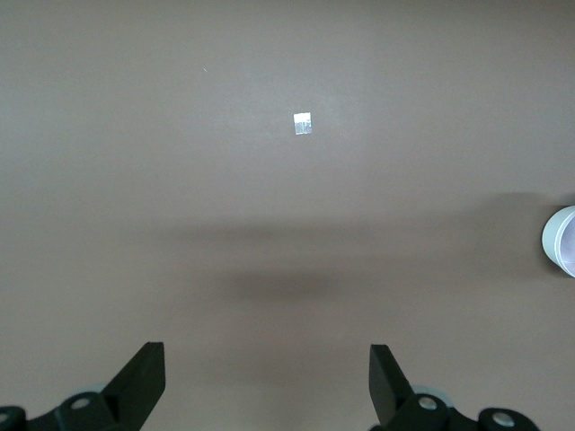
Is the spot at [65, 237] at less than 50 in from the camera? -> yep
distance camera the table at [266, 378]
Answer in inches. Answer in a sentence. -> From where the picture was taken, the table at [266, 378] is about 23.6 in away.
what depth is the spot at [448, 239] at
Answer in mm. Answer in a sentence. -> Seen from the camera, the spot at [448, 239] lies at a depth of 553 mm.
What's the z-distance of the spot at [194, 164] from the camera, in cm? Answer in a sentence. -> The spot at [194, 164] has a depth from the camera of 52.8 cm.
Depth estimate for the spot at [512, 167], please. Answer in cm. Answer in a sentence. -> The range from the camera to the spot at [512, 167] is 53.1 cm.
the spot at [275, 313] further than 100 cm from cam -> nope
